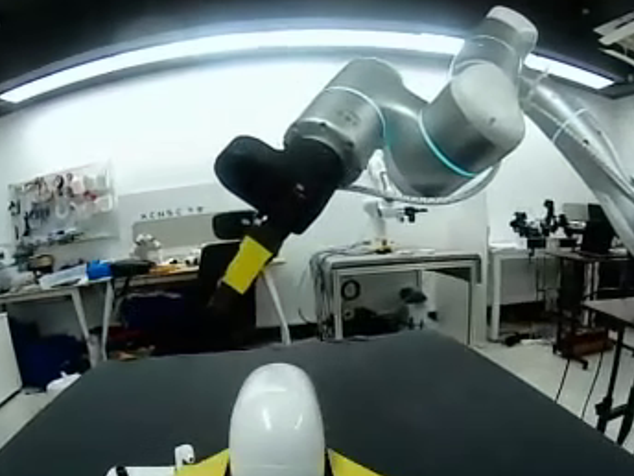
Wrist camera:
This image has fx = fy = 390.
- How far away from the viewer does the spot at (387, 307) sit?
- 3.17 m
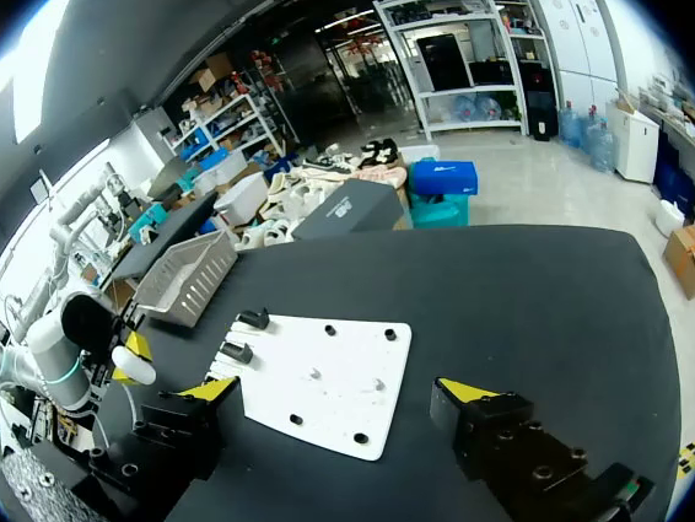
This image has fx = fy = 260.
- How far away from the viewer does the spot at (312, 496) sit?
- 0.18 m
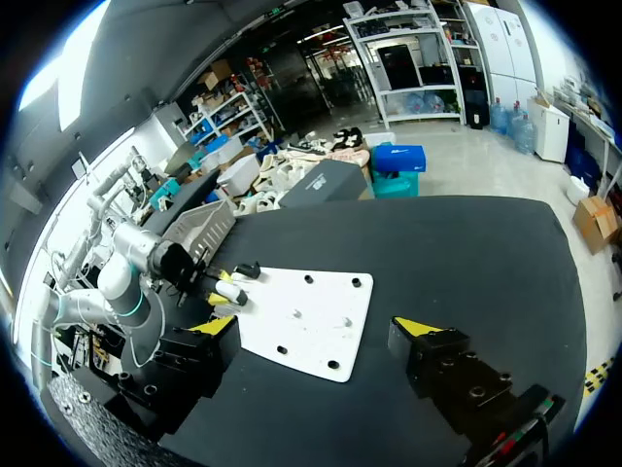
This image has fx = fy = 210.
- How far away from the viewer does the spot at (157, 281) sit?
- 0.33 m
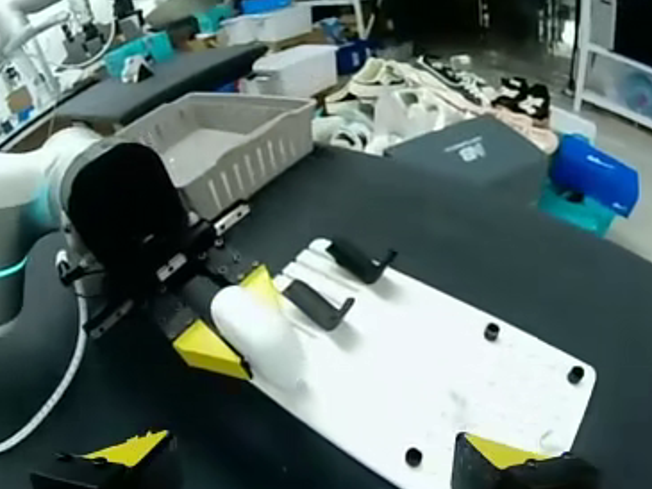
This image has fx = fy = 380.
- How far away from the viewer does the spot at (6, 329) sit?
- 0.27 m
